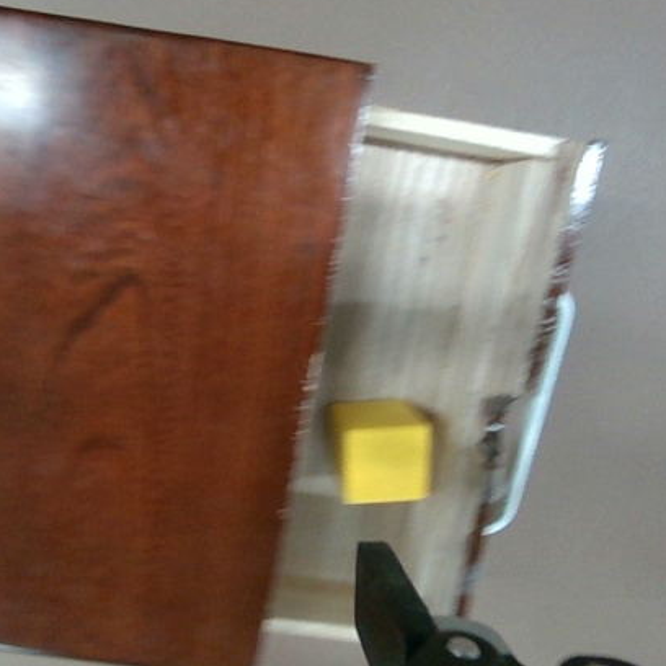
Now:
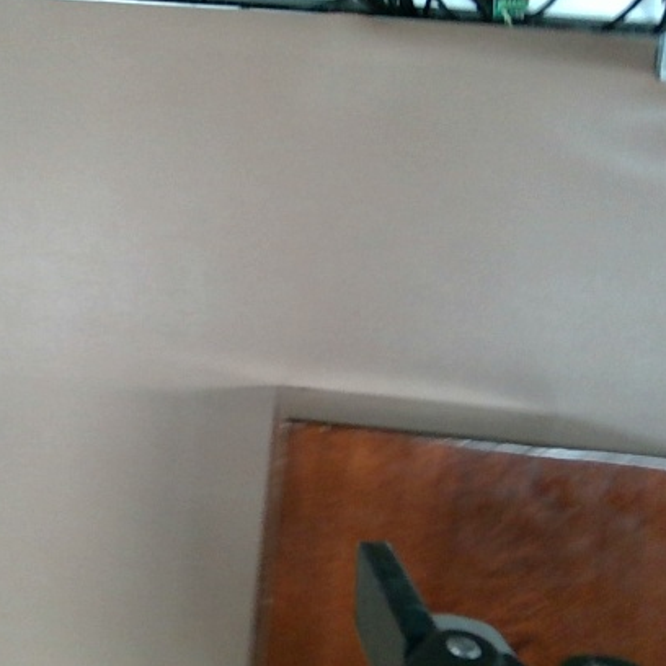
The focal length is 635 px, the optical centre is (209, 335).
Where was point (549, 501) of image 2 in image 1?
[157, 104]
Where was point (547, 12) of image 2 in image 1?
out of view
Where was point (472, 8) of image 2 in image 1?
out of view
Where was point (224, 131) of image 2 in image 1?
out of view
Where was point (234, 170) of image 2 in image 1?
out of view
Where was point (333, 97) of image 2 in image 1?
out of view
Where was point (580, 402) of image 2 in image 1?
hidden
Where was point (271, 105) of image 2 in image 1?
out of view
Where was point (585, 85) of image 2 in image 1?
out of view
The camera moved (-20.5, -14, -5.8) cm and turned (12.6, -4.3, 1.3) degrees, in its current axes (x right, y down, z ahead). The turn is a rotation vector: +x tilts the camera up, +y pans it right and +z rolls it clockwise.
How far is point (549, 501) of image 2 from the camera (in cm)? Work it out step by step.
In image 1: (157, 104)
Lens distortion: small
Without the rotation = (157, 104) rotated by (-12.6, 4.3, -1.3) degrees = (203, 254)
Parallax in x = 203 - 549 = -346 px
Pixels from centre = 203 - 209 = -6 px
Depth = (focal length * move right - pixels from centre * move ahead) / parallax = (635 * (-20.5) - (-6) * (-5.8)) / (-346) = (-13017.5 - 34.8) / (-346) = -13052.3 / (-346) = 37.7 cm
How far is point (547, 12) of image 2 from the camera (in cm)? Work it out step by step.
In image 1: out of view, so can't triangulate
Depth ≈ 57.4 cm
